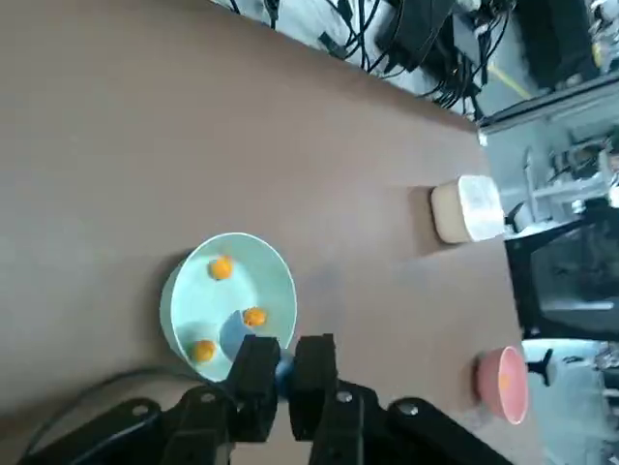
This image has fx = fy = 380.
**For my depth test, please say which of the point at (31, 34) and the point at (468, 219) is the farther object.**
point at (468, 219)

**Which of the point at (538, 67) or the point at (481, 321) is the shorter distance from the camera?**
point at (481, 321)

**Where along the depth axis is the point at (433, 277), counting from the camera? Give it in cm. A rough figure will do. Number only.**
65

